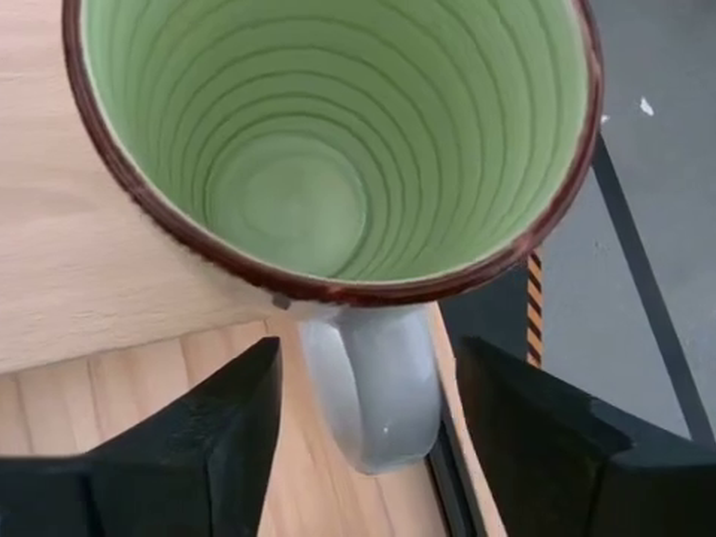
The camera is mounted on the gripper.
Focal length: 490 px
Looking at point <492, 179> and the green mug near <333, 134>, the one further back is the green mug near <333, 134>.
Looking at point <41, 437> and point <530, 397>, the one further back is point <41, 437>.
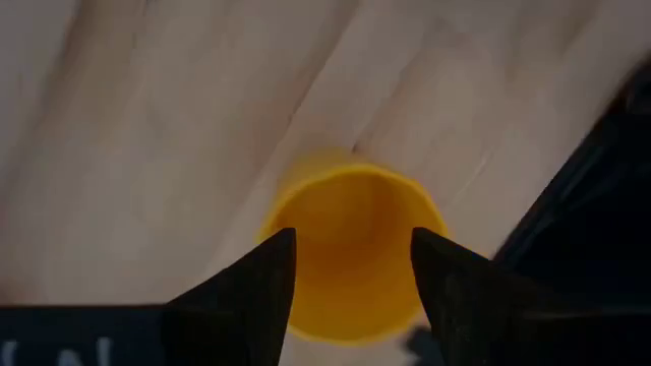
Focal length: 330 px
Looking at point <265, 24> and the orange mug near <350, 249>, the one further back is the orange mug near <350, 249>.
